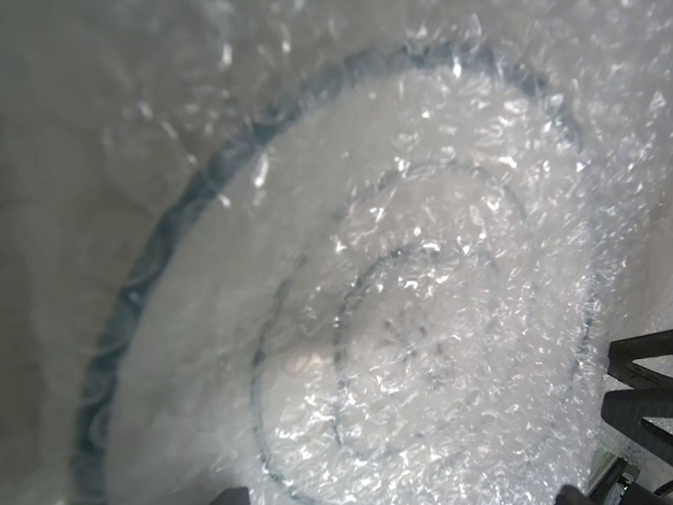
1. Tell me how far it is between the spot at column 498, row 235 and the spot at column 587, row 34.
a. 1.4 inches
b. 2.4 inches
b
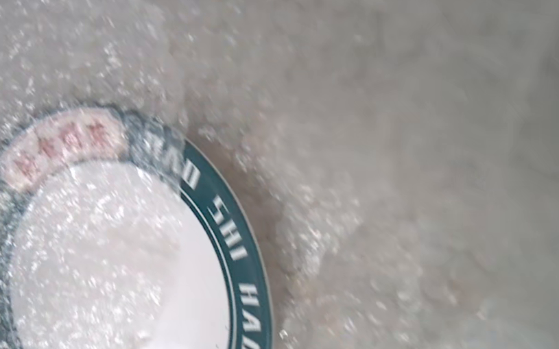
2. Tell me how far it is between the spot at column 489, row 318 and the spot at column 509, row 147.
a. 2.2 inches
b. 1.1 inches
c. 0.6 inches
a
